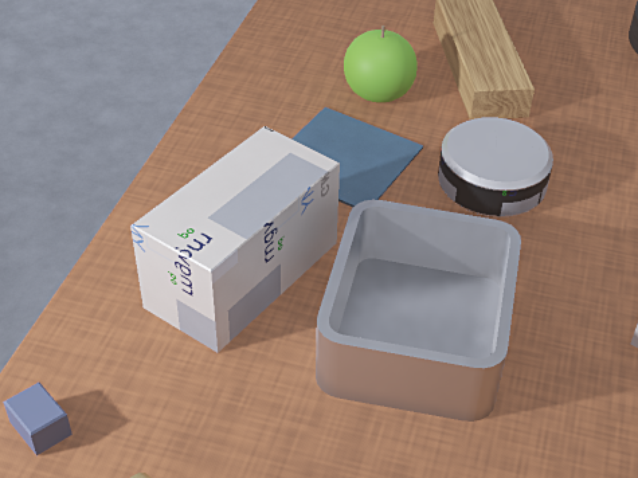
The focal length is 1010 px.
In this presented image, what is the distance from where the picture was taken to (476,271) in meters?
0.70

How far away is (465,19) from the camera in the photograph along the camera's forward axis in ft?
2.91

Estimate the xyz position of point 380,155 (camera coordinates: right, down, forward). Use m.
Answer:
(0.049, -0.066, 0.795)

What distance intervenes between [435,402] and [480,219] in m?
0.13

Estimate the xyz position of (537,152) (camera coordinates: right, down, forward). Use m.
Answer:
(0.165, -0.065, 0.750)

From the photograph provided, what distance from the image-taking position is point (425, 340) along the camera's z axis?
65.7 cm

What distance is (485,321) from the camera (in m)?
0.67

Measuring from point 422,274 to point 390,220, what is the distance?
0.155 ft

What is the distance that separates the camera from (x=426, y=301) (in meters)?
0.68

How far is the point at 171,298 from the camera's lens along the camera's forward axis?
648 mm

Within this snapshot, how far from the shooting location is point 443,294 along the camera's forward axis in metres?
0.69

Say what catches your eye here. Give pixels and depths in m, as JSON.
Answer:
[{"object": "tile", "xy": [359, 153], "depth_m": 0.795}, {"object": "block", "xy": [38, 418], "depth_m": 0.589}]

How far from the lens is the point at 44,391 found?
0.60 meters
